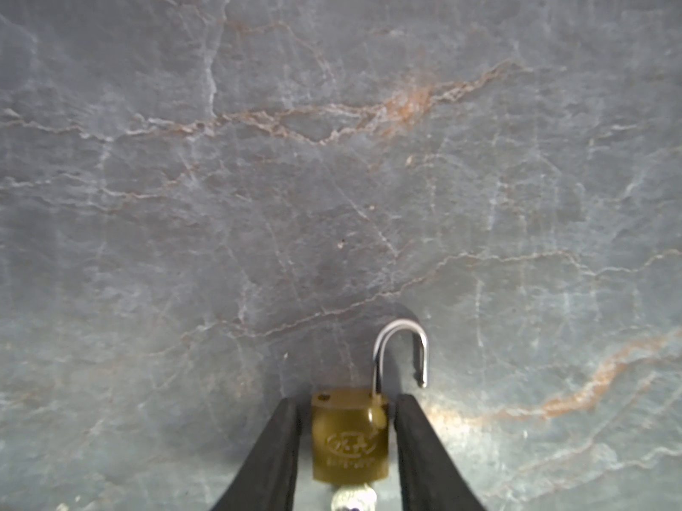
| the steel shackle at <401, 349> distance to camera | 0.099 meters. |
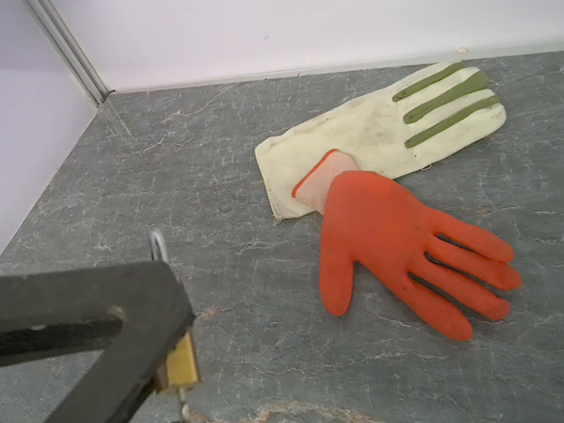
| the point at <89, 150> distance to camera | 0.650 meters. |
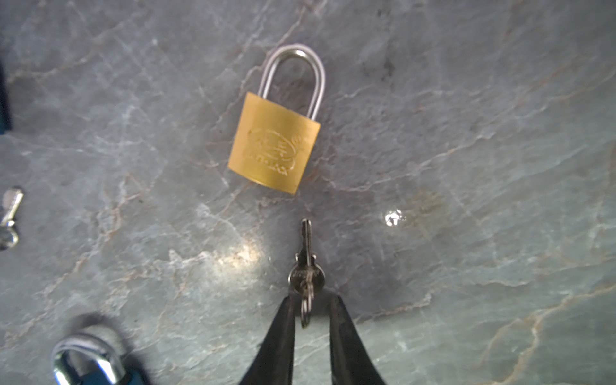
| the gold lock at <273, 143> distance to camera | 0.068 meters. |
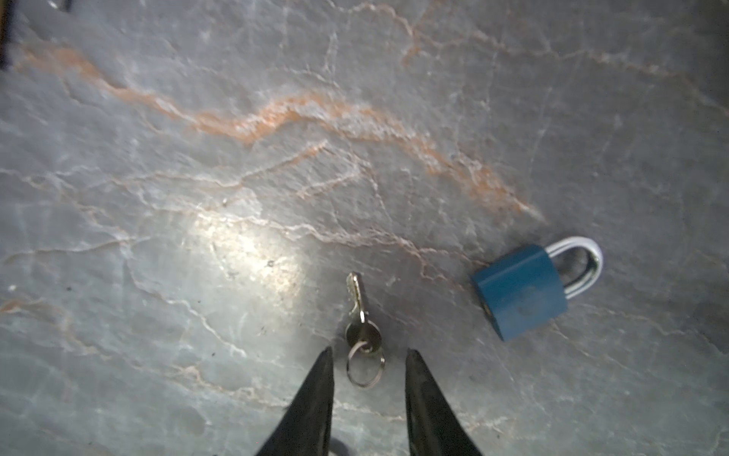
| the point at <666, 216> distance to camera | 0.091 meters. |
